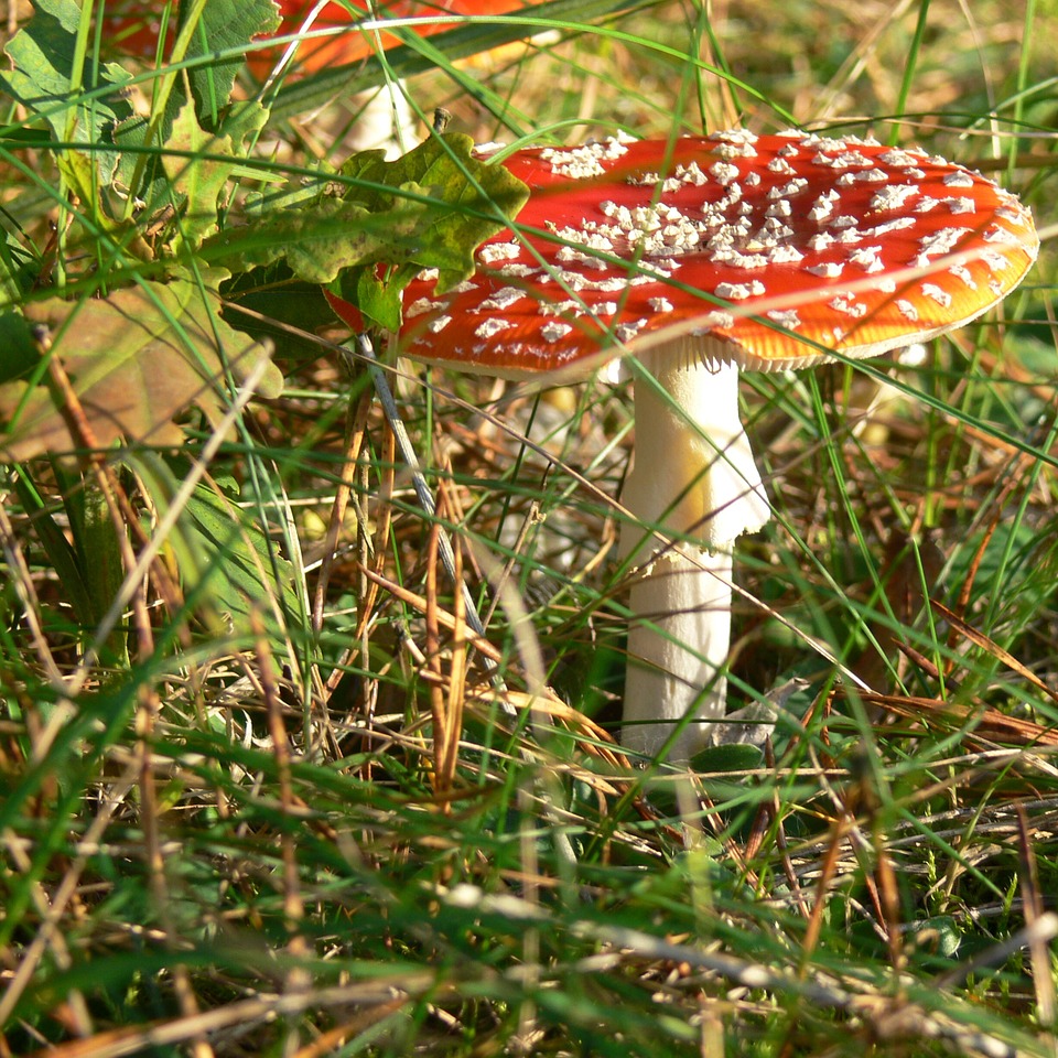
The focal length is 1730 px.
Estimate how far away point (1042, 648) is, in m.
0.380
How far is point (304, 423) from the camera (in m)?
0.366
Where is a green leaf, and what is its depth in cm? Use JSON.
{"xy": [386, 226], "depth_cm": 27.4}
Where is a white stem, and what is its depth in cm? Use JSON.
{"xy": [690, 554], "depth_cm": 32.6}
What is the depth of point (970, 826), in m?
0.289
